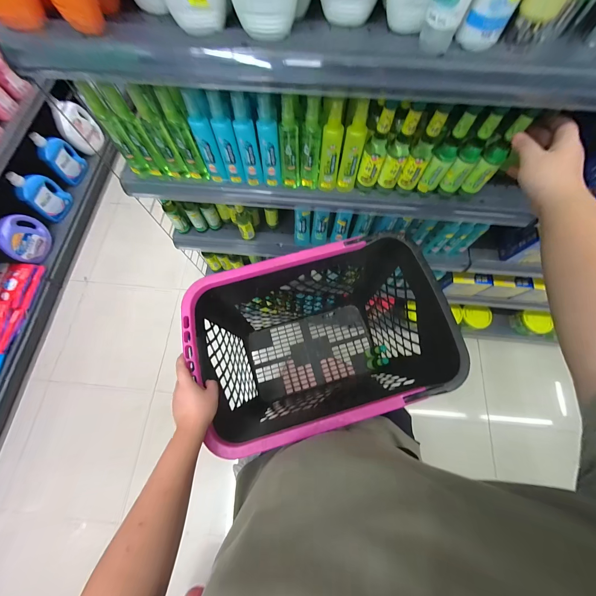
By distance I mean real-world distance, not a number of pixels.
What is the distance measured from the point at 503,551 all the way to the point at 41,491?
6.637ft

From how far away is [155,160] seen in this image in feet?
1.661

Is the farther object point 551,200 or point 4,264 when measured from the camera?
point 4,264

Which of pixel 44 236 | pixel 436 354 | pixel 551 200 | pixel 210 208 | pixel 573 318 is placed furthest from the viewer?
pixel 44 236

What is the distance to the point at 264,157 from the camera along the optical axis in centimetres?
47.8

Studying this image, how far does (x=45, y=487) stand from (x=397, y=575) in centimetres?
195.5

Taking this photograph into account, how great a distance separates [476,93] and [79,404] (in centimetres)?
210.4

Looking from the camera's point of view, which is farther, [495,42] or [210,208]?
[210,208]

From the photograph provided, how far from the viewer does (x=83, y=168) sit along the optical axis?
165.2 cm

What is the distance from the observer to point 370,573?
192 mm

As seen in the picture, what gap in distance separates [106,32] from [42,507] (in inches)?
79.51

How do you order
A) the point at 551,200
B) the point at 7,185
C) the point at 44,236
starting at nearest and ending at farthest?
1. the point at 551,200
2. the point at 7,185
3. the point at 44,236

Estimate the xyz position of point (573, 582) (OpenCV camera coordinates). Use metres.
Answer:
(0.160, 0.166, 0.147)

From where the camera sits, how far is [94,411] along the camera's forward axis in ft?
5.146

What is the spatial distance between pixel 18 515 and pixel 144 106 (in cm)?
191.1

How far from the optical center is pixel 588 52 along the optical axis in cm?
31.1

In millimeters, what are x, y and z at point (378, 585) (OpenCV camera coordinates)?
(58, 206, 182)

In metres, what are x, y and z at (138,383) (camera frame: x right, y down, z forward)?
(-1.216, 0.651, 1.937)

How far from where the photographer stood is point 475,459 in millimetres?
1319

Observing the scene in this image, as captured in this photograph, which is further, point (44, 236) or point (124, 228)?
point (124, 228)

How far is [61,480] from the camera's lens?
139.3 centimetres

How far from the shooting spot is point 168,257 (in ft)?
6.771

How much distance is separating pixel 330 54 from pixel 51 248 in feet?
6.354
